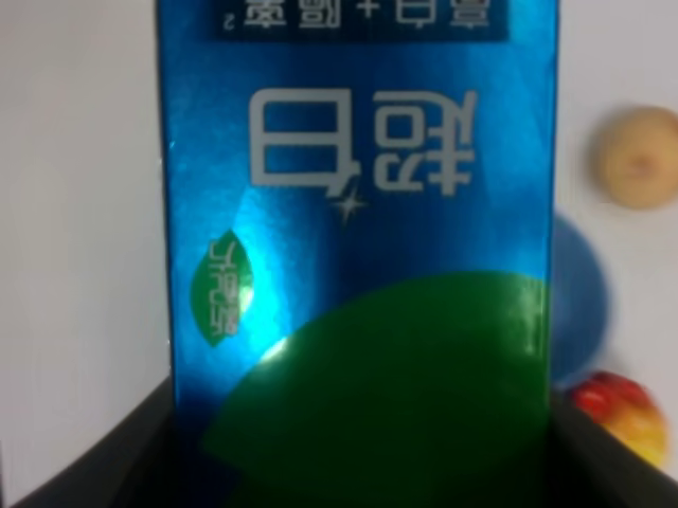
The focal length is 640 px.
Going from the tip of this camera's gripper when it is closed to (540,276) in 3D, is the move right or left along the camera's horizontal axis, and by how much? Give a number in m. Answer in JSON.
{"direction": "right", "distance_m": 0.024}

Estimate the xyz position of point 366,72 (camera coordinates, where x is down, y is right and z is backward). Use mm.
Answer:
(-24, 3, -84)

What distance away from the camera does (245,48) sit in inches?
3.28

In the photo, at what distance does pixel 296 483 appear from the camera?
88 millimetres

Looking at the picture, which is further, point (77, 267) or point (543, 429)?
point (77, 267)

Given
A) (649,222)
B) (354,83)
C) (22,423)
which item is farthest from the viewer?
(649,222)

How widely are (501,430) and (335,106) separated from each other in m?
0.049

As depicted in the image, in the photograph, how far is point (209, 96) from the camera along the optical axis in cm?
8.4

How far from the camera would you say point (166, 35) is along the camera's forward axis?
8.3cm

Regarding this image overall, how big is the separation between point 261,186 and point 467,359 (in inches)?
1.41

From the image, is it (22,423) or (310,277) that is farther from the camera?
(22,423)

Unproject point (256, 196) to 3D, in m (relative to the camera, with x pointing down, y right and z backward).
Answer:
(-0.008, -0.011, -0.084)

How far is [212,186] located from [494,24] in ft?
0.138

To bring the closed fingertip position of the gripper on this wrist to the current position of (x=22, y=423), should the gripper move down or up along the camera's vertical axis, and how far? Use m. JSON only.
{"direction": "down", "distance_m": 0.062}

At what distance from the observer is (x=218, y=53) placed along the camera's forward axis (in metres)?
0.083

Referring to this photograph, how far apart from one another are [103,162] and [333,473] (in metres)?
0.353

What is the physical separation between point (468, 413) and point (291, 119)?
1.80 inches

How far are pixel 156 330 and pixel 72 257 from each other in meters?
0.065

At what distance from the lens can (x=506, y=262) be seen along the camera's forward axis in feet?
0.282

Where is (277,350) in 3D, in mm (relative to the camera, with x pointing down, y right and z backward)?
(13, -9, -86)

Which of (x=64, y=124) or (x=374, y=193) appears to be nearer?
(x=374, y=193)

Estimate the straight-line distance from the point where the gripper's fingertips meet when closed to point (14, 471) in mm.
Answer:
301

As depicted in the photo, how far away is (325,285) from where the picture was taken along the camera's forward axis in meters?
0.085

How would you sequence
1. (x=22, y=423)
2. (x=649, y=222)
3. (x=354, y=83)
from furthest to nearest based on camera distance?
(x=649, y=222) → (x=22, y=423) → (x=354, y=83)

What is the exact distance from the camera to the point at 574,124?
0.413 meters

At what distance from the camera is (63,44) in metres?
0.416

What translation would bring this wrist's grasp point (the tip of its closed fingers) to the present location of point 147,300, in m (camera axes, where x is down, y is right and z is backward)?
(-0.003, -0.116, -0.261)
